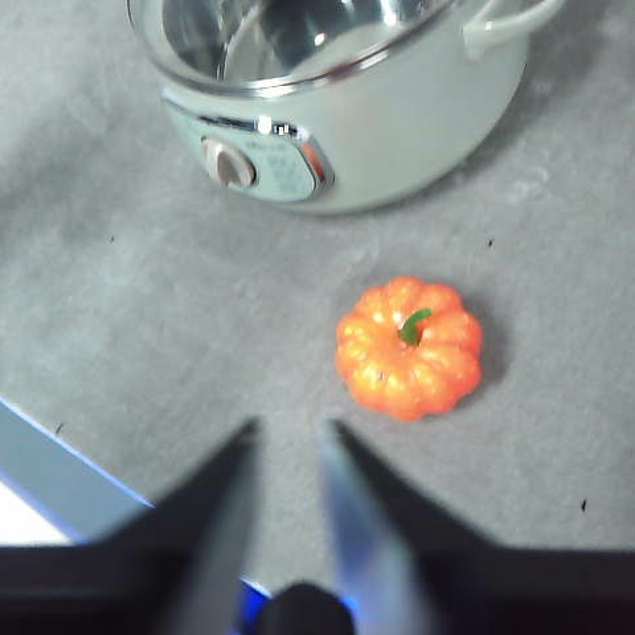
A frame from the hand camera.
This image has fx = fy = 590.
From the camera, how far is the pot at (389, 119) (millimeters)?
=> 333mm
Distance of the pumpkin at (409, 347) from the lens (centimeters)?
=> 32.8cm
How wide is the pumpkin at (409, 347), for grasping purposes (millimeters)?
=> 82mm
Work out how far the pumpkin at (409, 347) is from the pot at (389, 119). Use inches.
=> 5.0in
